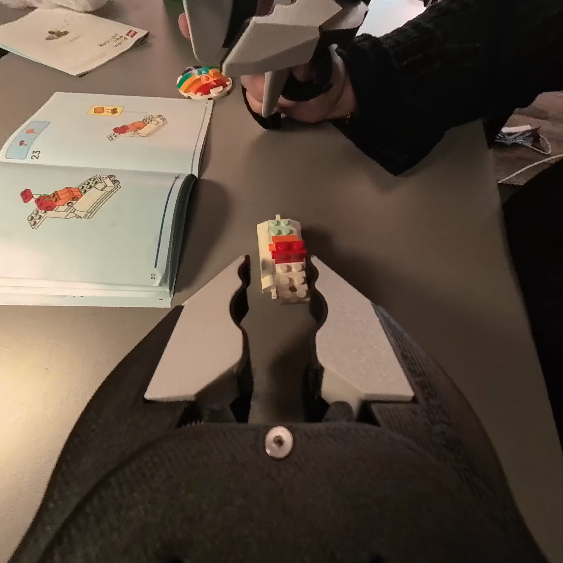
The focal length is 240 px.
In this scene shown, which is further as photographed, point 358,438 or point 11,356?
point 11,356

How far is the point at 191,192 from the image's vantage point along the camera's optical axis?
20.8cm

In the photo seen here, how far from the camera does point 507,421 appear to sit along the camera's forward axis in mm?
141

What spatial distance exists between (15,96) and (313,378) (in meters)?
0.41

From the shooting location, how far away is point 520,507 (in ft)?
0.41

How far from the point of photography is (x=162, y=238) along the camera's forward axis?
161mm

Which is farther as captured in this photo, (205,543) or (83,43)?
(83,43)

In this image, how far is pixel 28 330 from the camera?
0.15 m

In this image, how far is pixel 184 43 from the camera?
32.5 centimetres

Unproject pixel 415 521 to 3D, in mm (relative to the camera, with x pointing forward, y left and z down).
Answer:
(40, -23, 41)

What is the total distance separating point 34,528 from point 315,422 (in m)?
0.12

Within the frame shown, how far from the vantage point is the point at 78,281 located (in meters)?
0.15

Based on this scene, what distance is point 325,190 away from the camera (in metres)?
0.22

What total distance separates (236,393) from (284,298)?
6.0 cm

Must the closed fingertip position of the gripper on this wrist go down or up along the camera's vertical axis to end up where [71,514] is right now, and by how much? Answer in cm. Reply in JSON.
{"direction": "down", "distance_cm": 5.7}

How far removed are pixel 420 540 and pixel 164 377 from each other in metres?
0.06

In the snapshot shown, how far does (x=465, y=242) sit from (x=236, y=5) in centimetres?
24.4

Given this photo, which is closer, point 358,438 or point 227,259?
point 358,438

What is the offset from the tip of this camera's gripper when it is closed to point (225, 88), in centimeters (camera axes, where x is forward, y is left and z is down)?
(12.4, 6.6, -21.0)

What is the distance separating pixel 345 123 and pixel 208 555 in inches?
12.38

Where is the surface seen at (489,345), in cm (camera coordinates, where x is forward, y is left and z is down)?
(16.2, -14.2, 4.4)

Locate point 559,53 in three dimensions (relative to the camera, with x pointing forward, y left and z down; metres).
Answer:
(0.232, -0.272, -0.224)

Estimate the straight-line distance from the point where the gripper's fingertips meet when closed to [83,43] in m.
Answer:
0.42

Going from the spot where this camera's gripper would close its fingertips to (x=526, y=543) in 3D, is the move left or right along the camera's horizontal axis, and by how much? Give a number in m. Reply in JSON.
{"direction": "right", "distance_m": 0.042}

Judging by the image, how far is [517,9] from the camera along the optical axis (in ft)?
0.75

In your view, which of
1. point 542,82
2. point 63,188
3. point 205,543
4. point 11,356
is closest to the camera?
point 205,543

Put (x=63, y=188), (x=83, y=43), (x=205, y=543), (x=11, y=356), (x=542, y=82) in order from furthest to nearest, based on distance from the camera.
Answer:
1. (x=83, y=43)
2. (x=542, y=82)
3. (x=63, y=188)
4. (x=11, y=356)
5. (x=205, y=543)
